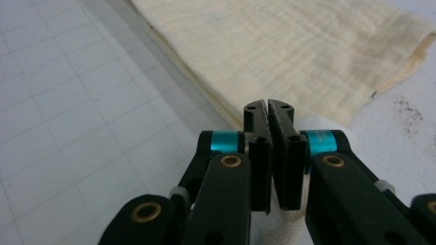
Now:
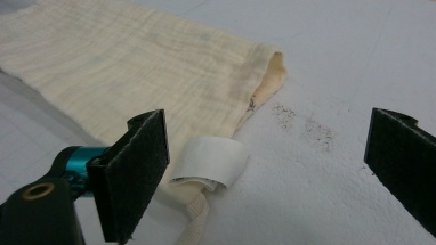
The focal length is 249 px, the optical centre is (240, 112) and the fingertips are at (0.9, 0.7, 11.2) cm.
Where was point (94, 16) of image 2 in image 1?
out of view
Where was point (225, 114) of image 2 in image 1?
[343, 95]
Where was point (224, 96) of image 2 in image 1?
[343, 70]
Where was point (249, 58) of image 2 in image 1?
[384, 30]
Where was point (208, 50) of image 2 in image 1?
[331, 5]
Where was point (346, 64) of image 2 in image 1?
out of view
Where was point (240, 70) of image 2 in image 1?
[369, 42]
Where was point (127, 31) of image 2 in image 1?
out of view
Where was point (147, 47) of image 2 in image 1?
out of view
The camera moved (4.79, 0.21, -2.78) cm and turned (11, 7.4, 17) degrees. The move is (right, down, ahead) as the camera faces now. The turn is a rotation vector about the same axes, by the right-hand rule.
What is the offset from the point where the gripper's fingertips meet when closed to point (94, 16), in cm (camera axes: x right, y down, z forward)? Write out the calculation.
Match in image 1: out of view, so can't triangulate
Estimated depth ≈ 25.8 cm
Right of the camera ≈ -15.3 cm
Down from the camera ≈ -10.1 cm
Offset = (right, down, depth) - fingertips = (-15.3, -10.1, 25.8) - (0.9, 0.7, 11.2) = (-16.2, -10.8, 14.6) cm
Would closing now pinch that exact spot? no
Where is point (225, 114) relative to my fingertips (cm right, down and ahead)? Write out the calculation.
Match in image 1: (343, 95)
Lens distortion: small
Without the rotation = (343, 95) rotated by (-11, -7.4, -17) degrees = (305, 119)
Disparity in x = 305 - 225 = 80 px
Pixels from centre = 305 - 240 = 65 px
Depth = (focal length × move right - pixels from centre × move ahead) / disparity = (249 × 4.79 - 65 × (-2.78)) / 80 = (1192.71 - (-180.7)) / 80 = 1373.41 / 80 = 17.2 cm
Right of the camera = (x - centre x) × depth / focal length = (225 - 240) × 17.2 / 249 = -1.0 cm
Down from the camera = (y - centre y) × depth / focal length = (114 - 112) × 17.2 / 249 = 0.1 cm
Offset = (right, down, depth) - fingertips = (-1.0, 0.1, 17.2) - (0.9, 0.7, 11.2) = (-1.9, -0.6, 6.0) cm
Would closing now pinch that exact spot? no
